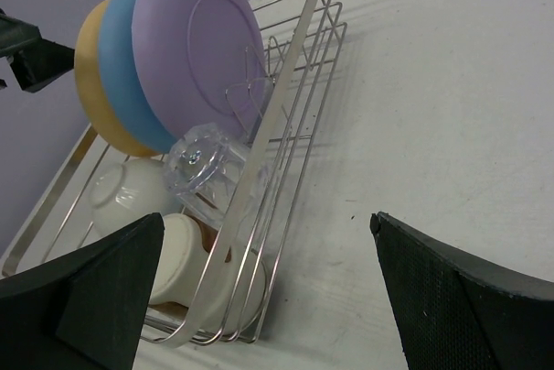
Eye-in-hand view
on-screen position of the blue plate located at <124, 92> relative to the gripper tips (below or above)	above
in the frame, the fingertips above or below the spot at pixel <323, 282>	above
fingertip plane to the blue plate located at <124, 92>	19.0 centimetres
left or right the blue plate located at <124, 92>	left
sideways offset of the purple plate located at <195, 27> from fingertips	6.7 centimetres to the left
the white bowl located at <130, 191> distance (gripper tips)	27.5 centimetres
